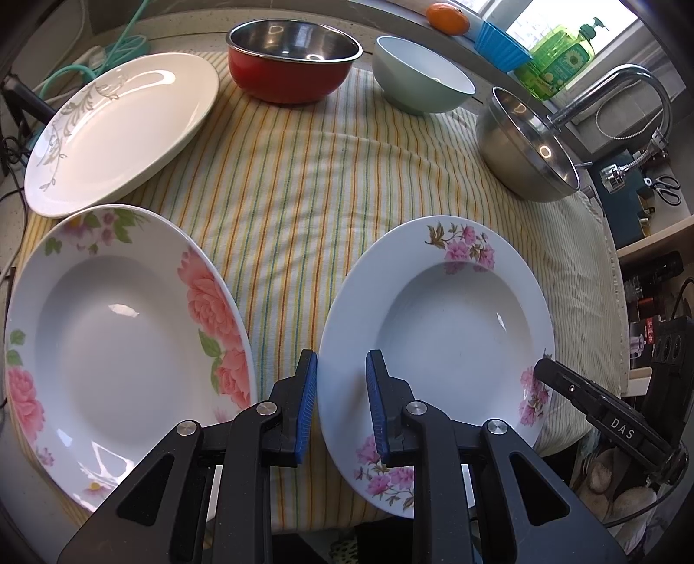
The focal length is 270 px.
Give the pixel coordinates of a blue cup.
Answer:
[498,44]

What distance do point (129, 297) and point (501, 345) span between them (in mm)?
257

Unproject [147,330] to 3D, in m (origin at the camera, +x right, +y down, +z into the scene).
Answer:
(-0.109, 0.024, 0.119)

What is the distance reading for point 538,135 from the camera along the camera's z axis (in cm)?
22.2

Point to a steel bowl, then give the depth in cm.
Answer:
(525, 156), 17.6 cm

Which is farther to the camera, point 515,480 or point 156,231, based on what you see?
point 156,231

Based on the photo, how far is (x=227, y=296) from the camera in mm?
108

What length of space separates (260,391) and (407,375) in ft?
0.284

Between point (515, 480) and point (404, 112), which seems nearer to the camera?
point (515, 480)

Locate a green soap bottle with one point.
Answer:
(564, 57)

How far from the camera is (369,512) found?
132 millimetres

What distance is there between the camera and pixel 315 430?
136 mm

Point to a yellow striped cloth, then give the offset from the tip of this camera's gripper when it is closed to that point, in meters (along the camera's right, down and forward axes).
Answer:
(329,182), offset (-0.009, -0.108, 0.044)

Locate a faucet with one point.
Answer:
(594, 91)

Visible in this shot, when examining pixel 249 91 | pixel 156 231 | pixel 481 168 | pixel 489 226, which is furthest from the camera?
pixel 481 168

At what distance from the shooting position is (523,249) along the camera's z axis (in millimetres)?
228

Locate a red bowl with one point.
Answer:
(295, 57)

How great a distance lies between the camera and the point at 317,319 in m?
0.152

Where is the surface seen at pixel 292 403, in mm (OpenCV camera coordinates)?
(-17, 38, 82)

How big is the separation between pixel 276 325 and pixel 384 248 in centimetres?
7.3

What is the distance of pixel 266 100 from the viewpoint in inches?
6.58

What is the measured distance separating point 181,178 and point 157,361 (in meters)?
0.116

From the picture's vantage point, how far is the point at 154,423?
0.107 metres
